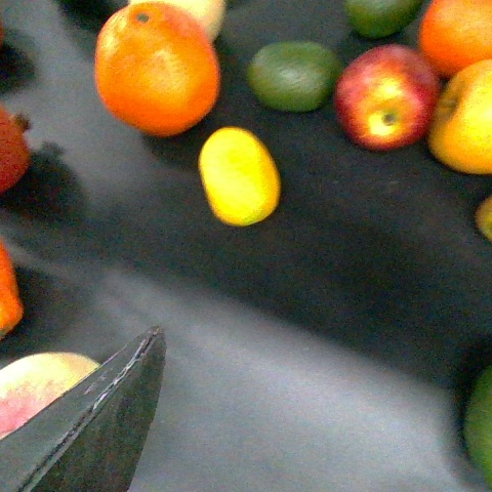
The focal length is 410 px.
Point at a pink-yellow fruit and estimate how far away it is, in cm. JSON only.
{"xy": [18, 394], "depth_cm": 22.1}
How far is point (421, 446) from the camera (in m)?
0.275
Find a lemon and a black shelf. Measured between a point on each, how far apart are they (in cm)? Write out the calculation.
Lemon: at (240, 174), depth ≈ 30.1 cm
Black shelf: at (377, 267), depth ≈ 32.5 cm
Difference in the image plane ≈ 12.6 cm
Depth difference = 32.5 - 30.1 = 2.4 cm
Total distance = sqrt(difference in the image plane^2 + depth difference^2) = sqrt(12.6^2 + 2.4^2) = 12.8 cm
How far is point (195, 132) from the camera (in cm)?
37.4
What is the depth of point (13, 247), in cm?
32.3
